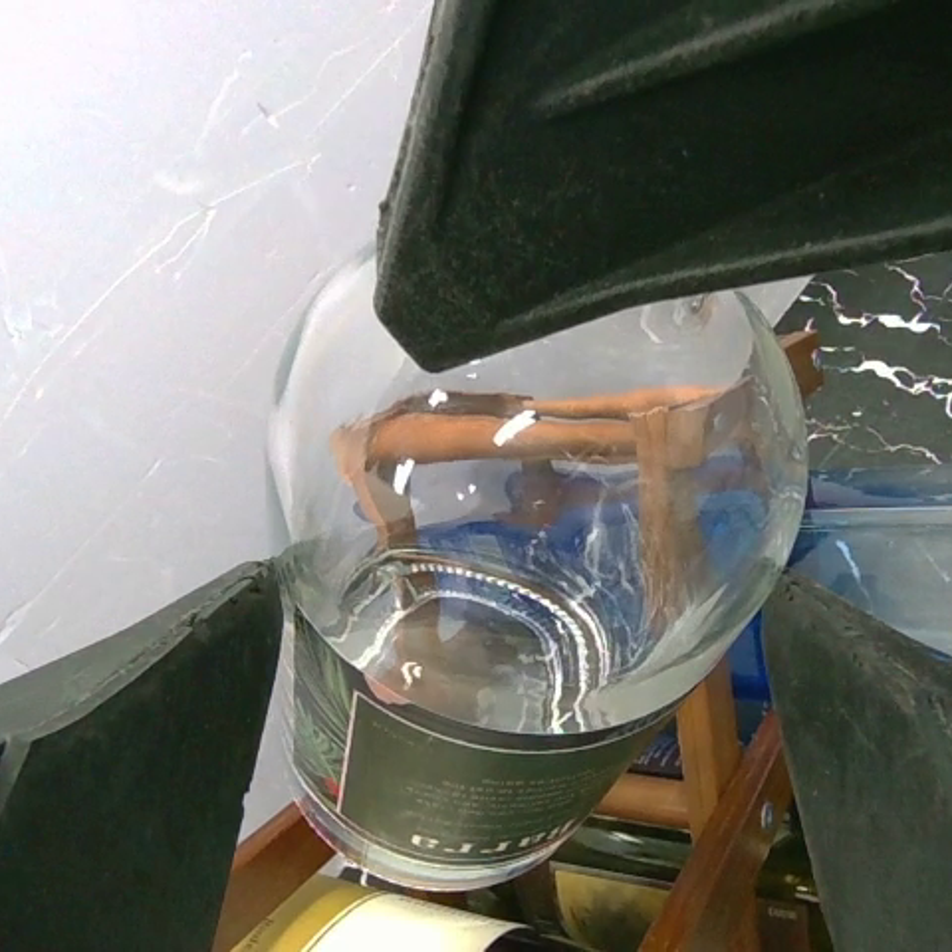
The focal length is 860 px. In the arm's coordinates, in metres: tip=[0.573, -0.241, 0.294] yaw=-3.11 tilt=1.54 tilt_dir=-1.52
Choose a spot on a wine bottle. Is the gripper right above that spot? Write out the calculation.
Wine bottle: pixel (338, 917)
Spot straight below the gripper: (522, 586)
Error right in the image ≈ -0.111 m
Error up in the image ≈ -0.026 m
Image right, in the arm's axes = (cos(yaw), sin(yaw)) = (cos(-3.11), sin(-3.11)) = (-1.000, -0.032)
Image up, in the arm's axes = (-sin(yaw), cos(yaw)) = (0.032, -1.000)
Move = error right * image right + error up * image up = -0.111 * (-1.000, -0.032) + (-0.026) * (0.032, -1.000) = (0.110, 0.030) m
New position = tip + move = (0.573, -0.241) + (0.110, 0.030) = (0.683, -0.211) m
Length of the move = sqrt(0.110^2 + 0.030^2) = 0.114 m
Lined up (within 0.02 m)? 0.114 >= 0.02, so no
